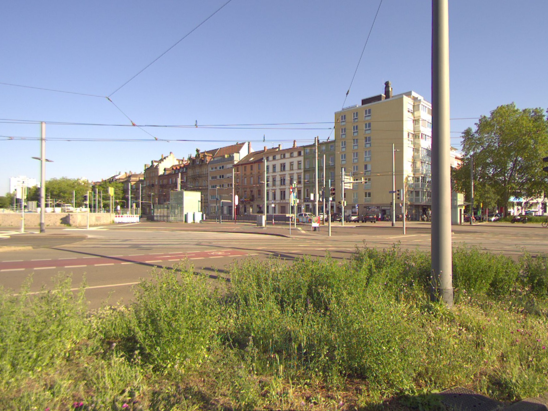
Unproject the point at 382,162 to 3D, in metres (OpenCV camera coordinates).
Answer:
(21.19, -8.08, 65.74)

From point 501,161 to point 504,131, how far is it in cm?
505

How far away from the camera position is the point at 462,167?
201 ft

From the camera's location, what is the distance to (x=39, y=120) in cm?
2285

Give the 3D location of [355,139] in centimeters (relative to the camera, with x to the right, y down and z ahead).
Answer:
(1708, -1316, 6999)

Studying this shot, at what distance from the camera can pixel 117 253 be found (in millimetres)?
11774

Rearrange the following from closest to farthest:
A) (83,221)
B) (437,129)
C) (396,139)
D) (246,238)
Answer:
(437,129) < (246,238) < (83,221) < (396,139)

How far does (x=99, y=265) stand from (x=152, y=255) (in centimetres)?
215

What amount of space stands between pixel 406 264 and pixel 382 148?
6284 cm

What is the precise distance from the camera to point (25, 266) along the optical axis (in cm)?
887

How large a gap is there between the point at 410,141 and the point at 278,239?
5721 centimetres

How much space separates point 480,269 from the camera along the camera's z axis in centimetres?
599

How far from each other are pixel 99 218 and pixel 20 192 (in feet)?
53.7

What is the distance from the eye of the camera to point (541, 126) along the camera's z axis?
50940 millimetres

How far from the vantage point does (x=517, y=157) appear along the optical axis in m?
62.1

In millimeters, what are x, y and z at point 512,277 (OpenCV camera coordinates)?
(4354, 1270, 6069)

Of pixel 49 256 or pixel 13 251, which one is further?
pixel 13 251

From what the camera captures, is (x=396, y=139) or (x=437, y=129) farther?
(x=396, y=139)

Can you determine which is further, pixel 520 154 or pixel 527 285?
pixel 520 154

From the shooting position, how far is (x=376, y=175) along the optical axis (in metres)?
66.4

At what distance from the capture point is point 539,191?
57384 millimetres

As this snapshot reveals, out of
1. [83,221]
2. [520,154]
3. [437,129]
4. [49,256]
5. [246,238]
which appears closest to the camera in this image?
[437,129]

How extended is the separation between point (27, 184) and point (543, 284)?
1152 inches
